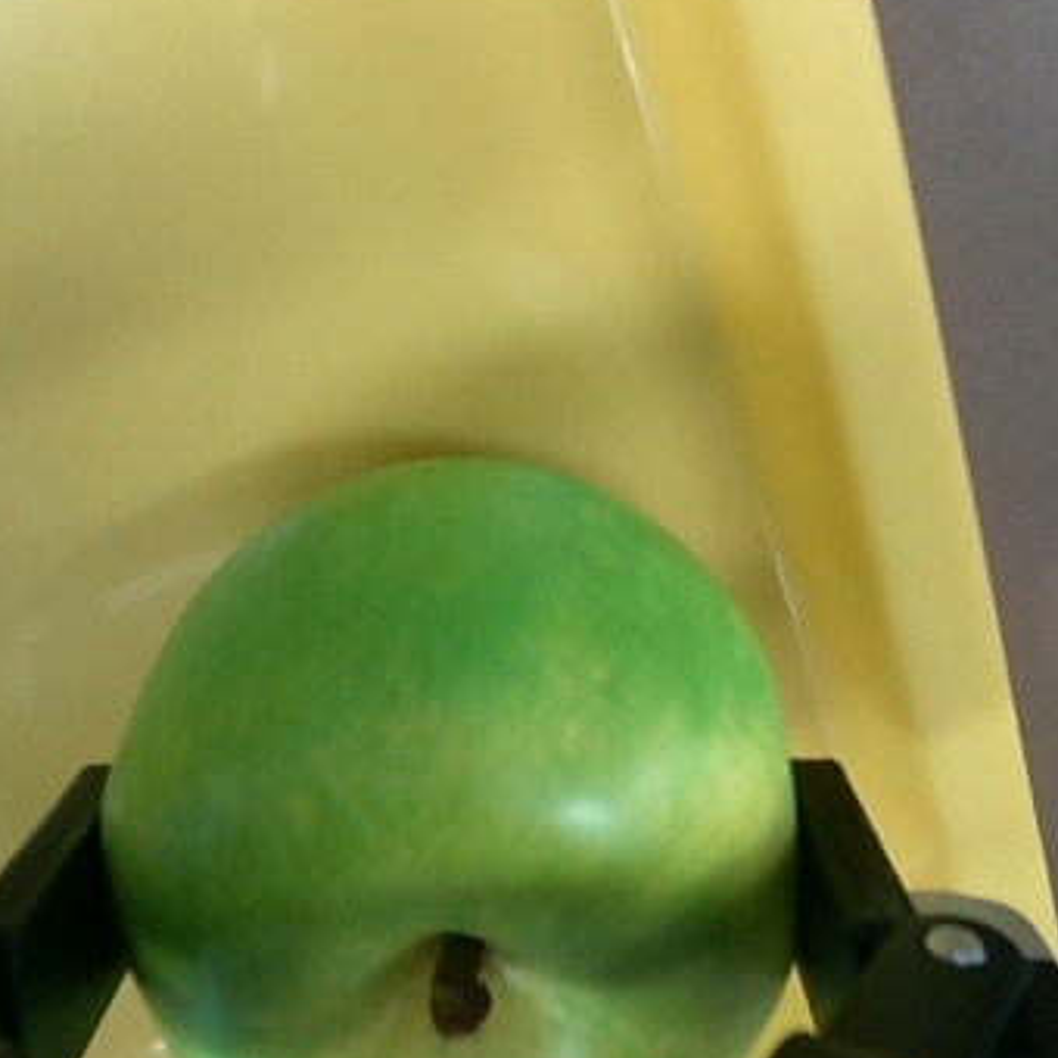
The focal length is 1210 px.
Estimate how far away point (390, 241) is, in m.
0.160
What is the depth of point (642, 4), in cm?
14.6
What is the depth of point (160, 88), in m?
0.149
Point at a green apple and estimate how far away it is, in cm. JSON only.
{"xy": [462, 757], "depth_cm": 11.3}
